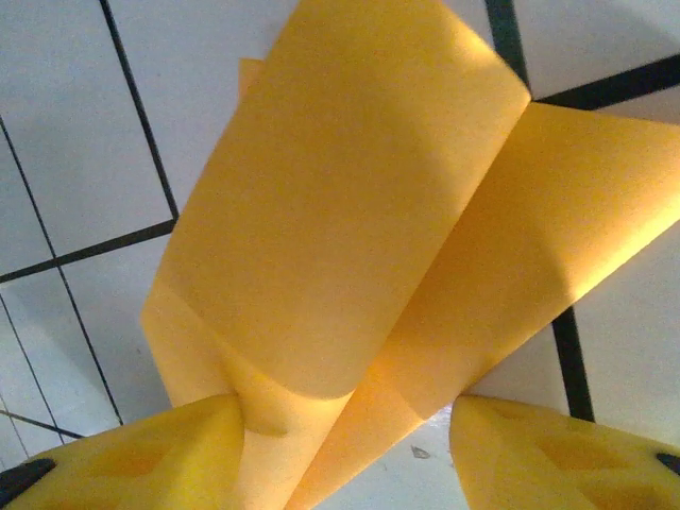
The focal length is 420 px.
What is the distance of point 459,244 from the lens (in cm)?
7.4

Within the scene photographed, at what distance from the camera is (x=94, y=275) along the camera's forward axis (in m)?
0.170

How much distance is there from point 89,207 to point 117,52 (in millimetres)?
61

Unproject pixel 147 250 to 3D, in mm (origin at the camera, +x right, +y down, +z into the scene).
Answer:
(-65, -3, 142)

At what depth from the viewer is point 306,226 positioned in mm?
78

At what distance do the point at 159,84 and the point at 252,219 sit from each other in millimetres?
59

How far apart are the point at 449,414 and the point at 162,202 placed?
101 mm

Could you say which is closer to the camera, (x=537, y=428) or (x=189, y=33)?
(x=537, y=428)

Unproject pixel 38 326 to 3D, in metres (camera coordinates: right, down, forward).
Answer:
(-0.164, 0.037, 0.226)

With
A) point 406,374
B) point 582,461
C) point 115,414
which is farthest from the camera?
point 115,414

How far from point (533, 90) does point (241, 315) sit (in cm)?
6.8

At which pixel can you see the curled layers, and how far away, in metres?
[340,213], 0.075 metres

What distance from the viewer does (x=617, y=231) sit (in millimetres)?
62

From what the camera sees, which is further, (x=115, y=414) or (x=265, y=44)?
(x=115, y=414)

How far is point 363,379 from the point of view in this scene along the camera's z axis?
0.095m

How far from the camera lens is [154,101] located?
0.382 feet

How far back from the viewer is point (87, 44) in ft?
0.414

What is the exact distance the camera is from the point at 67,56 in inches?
5.30
